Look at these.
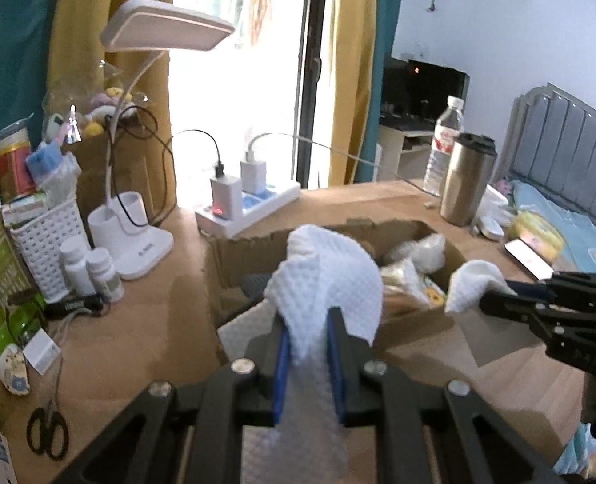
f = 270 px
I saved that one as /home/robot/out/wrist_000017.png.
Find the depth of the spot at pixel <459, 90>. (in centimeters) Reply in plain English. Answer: Roughly 137.3 centimetres.
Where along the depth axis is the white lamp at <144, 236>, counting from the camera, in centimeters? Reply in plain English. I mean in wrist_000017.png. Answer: That's 34.9 centimetres.
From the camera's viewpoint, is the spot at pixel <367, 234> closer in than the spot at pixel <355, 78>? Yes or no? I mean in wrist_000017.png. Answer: yes
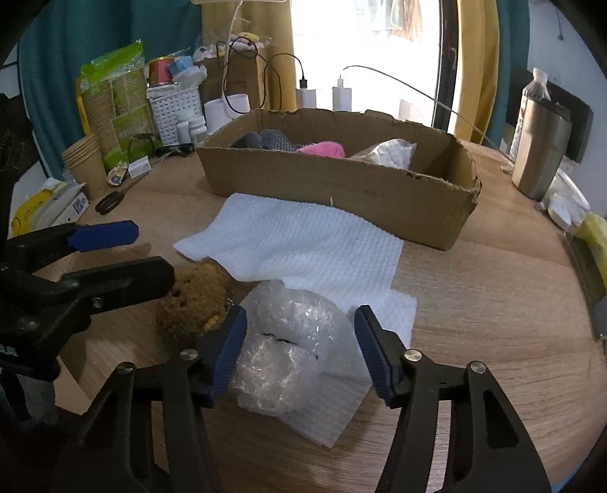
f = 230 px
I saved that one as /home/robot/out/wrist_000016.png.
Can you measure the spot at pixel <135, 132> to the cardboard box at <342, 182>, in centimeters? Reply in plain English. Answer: Around 42.2 centimetres.
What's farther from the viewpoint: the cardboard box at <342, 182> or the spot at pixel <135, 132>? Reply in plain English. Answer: I think the spot at pixel <135, 132>.
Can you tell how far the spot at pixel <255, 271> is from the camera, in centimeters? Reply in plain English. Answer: It's roughly 16.0 centimetres from the lens.
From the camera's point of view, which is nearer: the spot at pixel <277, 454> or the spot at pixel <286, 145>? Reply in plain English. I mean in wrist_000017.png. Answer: The spot at pixel <277, 454>, it seems.
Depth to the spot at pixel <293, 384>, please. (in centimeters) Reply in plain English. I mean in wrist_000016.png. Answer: Roughly 8.9 centimetres from the viewpoint.
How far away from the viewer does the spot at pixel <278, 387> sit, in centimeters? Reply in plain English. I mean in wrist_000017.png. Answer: Roughly 7.3 centimetres.
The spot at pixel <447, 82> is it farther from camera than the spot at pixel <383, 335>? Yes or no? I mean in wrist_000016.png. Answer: yes
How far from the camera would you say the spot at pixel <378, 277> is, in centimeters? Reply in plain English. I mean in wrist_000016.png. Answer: Somewhere near 15.0 centimetres.
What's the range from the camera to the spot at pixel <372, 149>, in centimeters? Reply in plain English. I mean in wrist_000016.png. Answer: The spot at pixel <372, 149> sits about 18.2 centimetres away.
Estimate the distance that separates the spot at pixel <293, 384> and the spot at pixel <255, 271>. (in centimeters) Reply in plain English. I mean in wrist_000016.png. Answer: Around 8.7 centimetres, point to point.
